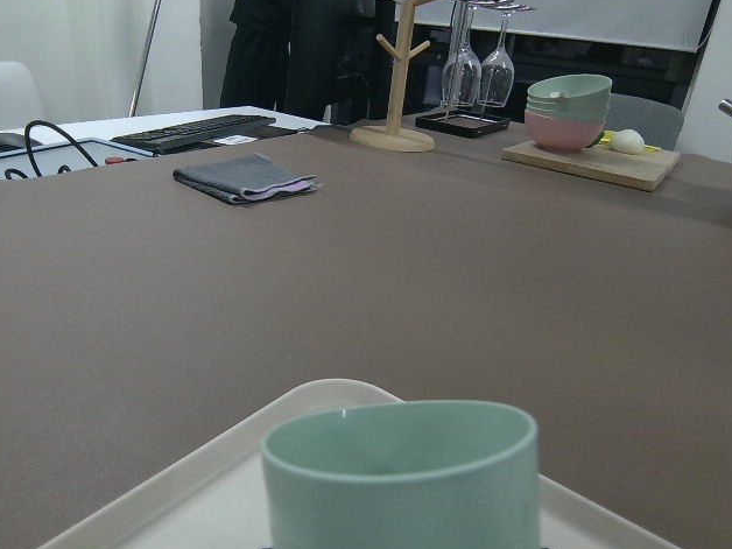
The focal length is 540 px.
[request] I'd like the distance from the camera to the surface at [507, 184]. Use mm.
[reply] Approximately 741 mm
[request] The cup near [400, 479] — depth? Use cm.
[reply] Approximately 14.0 cm
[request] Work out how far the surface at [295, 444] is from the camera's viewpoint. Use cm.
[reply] Approximately 18.2 cm
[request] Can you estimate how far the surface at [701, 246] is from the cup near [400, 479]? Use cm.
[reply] Approximately 52.4 cm
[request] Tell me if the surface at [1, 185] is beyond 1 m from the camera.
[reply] No
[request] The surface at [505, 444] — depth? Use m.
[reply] Approximately 0.200 m
